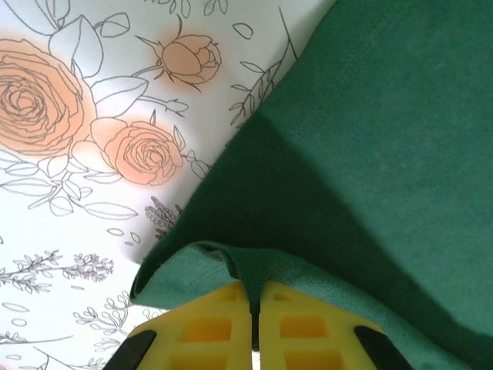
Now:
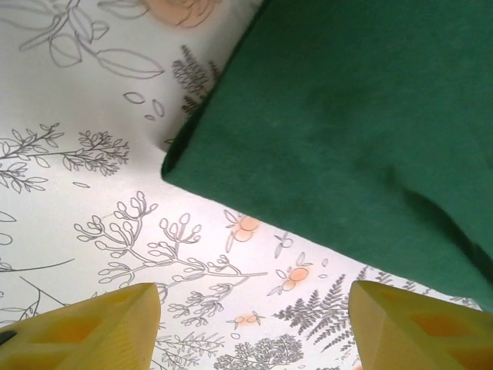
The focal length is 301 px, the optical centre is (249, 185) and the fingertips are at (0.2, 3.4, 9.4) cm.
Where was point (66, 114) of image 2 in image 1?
[63, 244]
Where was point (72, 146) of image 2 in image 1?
[69, 263]
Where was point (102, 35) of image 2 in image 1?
[87, 195]
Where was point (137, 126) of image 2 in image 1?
[119, 250]
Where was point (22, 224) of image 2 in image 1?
[34, 313]
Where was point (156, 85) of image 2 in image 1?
[133, 223]
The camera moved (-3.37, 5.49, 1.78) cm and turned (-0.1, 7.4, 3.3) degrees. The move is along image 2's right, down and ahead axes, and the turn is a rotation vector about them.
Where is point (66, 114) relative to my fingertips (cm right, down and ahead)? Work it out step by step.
In image 1: (63, 244)
Lens distortion: small
Without the rotation = (63, 244) rotated by (0.1, -7.4, -3.3) degrees = (9, 262)
Parallax in y = 262 - 114 = 148 px
Pixels from centre = 262 - 185 = 77 px
Depth = (focal length * move down - pixels from centre * move ahead) / parallax = (301 * 5.49 - 77 * 1.78) / 148 = (1652.49 - 137.06) / 148 = 1515.43 / 148 = 10.2 cm
Right of the camera = (x - centre x) * depth / focal length = (66 - 249) * 10.2 / 301 = -6.2 cm
Down from the camera = (y - centre y) * depth / focal length = (114 - 185) * 10.2 / 301 = -2.4 cm
From the fingertips = (right, down, depth) - fingertips = (-6.2, -2.4, 10.2) - (0.2, 3.4, 9.4) = (-6.4, -5.8, 0.8) cm
Is that point where the fingertips would close? no
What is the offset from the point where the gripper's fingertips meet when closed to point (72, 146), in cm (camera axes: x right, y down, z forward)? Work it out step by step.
In image 1: (69, 263)
Lens distortion: small
Without the rotation = (69, 263) rotated by (0.1, -7.4, -3.3) degrees = (17, 282)
Parallax in y = 282 - 146 = 136 px
Pixels from centre = 282 - 185 = 97 px
Depth = (focal length * move down - pixels from centre * move ahead) / parallax = (301 * 5.49 - 97 * 1.78) / 136 = (1652.49 - 172.66) / 136 = 1479.83 / 136 = 10.9 cm
Right of the camera = (x - centre x) * depth / focal length = (72 - 249) * 10.9 / 301 = -6.4 cm
Down from the camera = (y - centre y) * depth / focal length = (146 - 185) * 10.9 / 301 = -1.4 cm
From the fingertips = (right, down, depth) - fingertips = (-6.4, -1.4, 10.9) - (0.2, 3.4, 9.4) = (-6.6, -4.8, 1.5) cm
Is that point where the fingertips would close? no
